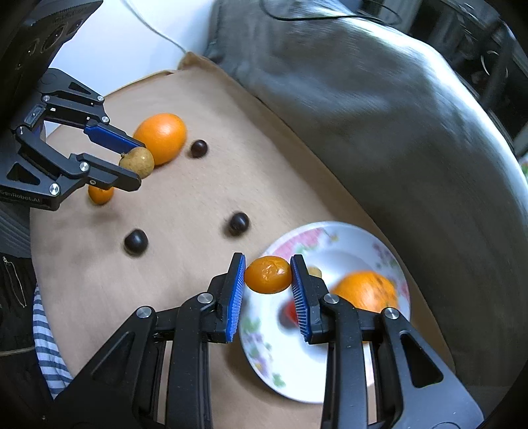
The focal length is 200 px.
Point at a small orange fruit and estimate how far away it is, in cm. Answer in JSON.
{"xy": [268, 275], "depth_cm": 11.1}
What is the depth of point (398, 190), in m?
0.164
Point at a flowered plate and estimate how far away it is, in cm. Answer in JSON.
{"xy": [333, 236], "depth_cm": 19.4}
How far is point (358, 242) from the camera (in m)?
0.194
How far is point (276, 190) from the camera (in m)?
0.238
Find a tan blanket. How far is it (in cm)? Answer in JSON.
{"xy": [185, 211], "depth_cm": 21.3}
